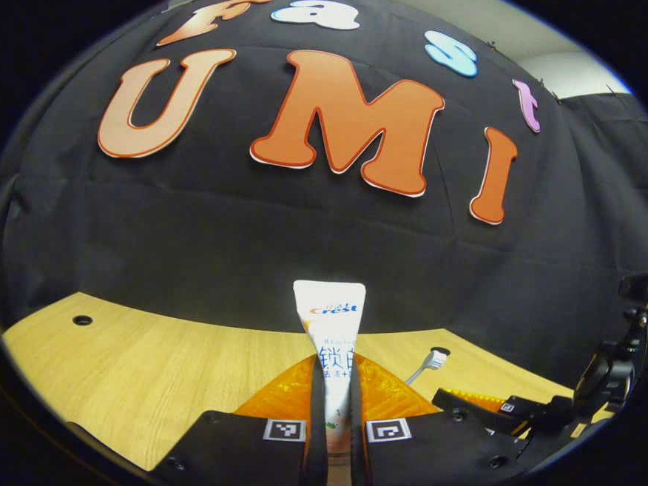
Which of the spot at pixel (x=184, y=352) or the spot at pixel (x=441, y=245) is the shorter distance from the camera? The spot at pixel (x=184, y=352) is closest.
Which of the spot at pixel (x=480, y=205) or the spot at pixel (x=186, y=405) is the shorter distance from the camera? The spot at pixel (x=186, y=405) is closest.
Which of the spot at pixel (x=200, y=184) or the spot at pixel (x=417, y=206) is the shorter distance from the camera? The spot at pixel (x=200, y=184) is closest.
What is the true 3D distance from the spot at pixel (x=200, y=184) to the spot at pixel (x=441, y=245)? I get 55.0cm.
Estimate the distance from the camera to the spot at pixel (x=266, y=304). Depth: 48.5cm.
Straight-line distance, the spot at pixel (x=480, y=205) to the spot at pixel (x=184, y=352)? Somewhere around 79.7cm.
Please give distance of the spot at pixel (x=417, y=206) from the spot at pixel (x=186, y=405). Around 61.1cm, point to point.
